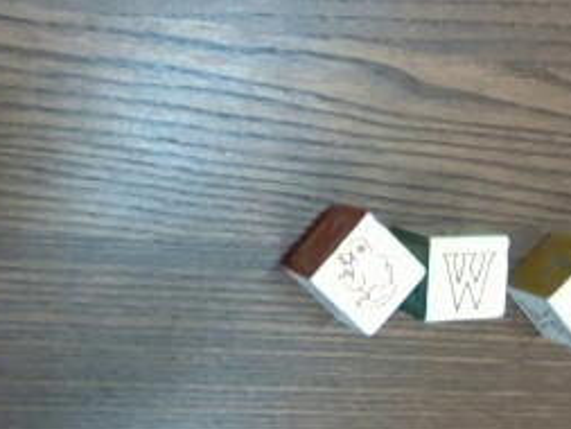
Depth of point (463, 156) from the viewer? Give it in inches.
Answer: 11.2 inches
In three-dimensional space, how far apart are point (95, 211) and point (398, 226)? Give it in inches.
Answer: 4.4 inches
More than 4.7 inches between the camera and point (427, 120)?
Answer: Yes
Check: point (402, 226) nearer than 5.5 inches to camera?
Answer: No
